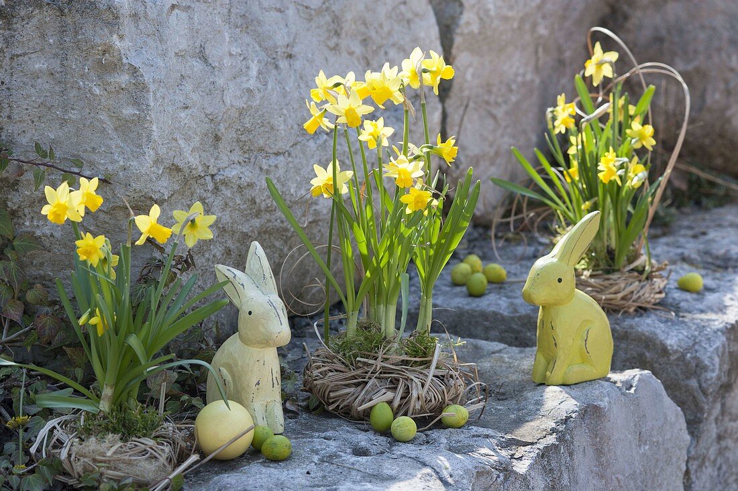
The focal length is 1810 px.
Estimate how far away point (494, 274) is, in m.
2.524
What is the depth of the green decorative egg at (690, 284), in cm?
248.1
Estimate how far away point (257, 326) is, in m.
1.914
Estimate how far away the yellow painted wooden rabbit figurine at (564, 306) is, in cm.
206.3
